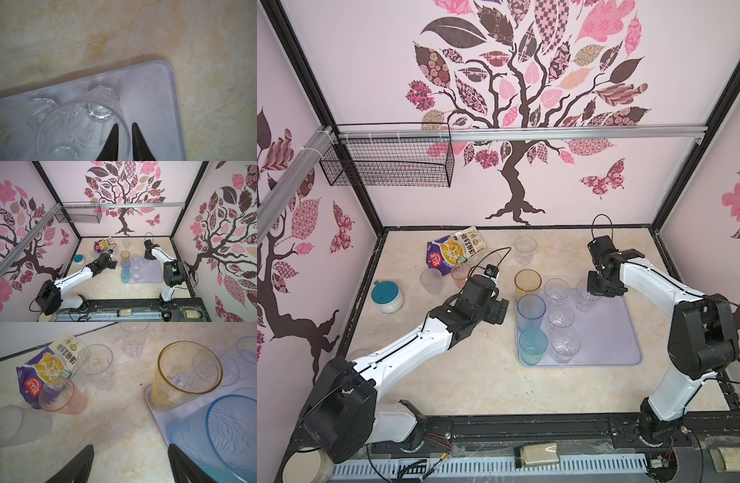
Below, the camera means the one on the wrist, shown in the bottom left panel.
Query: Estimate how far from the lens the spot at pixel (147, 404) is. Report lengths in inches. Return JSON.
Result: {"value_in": 9.9}
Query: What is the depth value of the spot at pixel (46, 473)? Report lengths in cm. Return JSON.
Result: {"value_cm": 20.5}
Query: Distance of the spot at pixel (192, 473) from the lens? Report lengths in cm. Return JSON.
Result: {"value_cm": 6.0}
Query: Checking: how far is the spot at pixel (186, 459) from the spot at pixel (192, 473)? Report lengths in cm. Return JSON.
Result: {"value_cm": 1.1}
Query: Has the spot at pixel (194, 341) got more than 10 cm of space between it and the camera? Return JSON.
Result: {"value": true}
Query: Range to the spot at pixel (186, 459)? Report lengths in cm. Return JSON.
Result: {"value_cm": 7.0}
